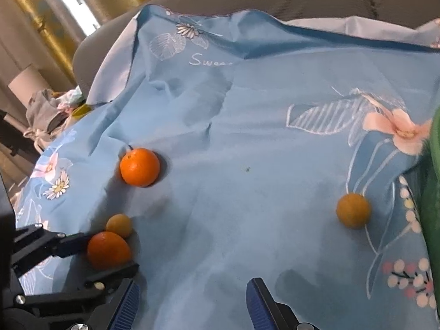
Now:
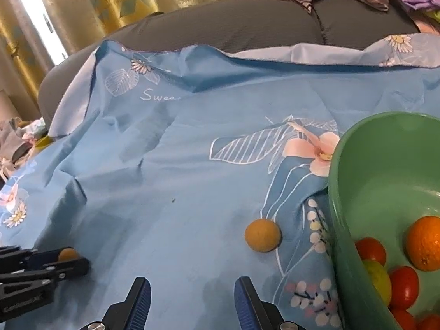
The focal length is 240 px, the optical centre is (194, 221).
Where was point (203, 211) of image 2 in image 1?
[284, 181]
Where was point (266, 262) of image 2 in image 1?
[356, 239]
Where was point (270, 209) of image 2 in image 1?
[358, 183]
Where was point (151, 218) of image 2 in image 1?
[224, 187]
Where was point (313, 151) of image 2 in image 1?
[391, 127]
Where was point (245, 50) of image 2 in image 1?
[298, 19]
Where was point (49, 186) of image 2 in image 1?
[94, 155]
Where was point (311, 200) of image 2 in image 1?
[401, 177]
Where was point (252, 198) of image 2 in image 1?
[335, 170]
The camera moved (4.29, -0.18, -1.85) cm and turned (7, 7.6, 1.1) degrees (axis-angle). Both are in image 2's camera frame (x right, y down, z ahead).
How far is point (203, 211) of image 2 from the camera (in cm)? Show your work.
Match in image 1: (284, 181)
Lens distortion: too large to triangulate
Depth ≈ 23.0 cm
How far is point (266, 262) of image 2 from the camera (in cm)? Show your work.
Match in image 1: (356, 239)
Lens distortion: too large to triangulate
Depth ≈ 17.5 cm
